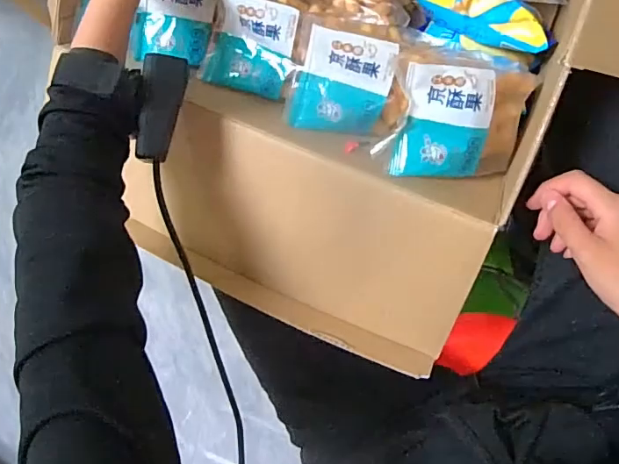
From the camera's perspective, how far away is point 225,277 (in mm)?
416

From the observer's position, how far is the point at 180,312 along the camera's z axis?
4.340 feet

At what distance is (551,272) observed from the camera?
43.9 cm

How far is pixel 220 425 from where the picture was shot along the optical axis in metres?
1.371

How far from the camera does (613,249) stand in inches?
11.38

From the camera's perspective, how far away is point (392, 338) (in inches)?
15.26
